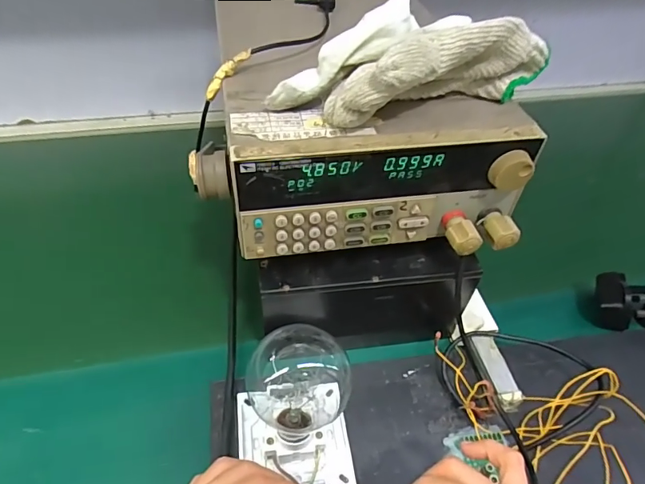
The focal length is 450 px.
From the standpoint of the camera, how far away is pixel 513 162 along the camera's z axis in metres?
0.31

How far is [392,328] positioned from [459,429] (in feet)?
0.35

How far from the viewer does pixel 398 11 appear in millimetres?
316

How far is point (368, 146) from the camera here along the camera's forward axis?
296 millimetres

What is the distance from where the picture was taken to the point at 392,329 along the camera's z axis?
1.442 feet

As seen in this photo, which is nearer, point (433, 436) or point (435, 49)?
point (435, 49)

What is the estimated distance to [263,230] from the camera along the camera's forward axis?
31.9cm

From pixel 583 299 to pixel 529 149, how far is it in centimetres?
24.2

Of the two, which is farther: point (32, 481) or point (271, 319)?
point (271, 319)

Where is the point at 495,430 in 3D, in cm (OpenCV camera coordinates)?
(14.5, 15.7, 37.6)

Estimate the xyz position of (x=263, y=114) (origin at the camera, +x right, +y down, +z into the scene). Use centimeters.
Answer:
(-4.1, -8.8, 31.2)

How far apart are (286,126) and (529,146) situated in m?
0.17

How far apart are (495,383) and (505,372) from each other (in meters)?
0.01

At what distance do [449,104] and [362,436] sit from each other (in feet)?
0.89

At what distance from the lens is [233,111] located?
1.037 feet

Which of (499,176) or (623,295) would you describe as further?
(623,295)

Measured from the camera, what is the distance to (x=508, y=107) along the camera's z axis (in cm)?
33.5

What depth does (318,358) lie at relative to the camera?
0.29 m

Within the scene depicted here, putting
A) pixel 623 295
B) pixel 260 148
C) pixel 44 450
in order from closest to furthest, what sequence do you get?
pixel 260 148 < pixel 44 450 < pixel 623 295

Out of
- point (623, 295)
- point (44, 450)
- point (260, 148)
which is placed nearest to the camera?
point (260, 148)

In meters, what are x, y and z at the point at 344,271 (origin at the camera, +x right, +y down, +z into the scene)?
(0.017, 0.024, 0.359)

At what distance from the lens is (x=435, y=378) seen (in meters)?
0.41

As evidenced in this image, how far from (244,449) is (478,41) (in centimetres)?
34.0
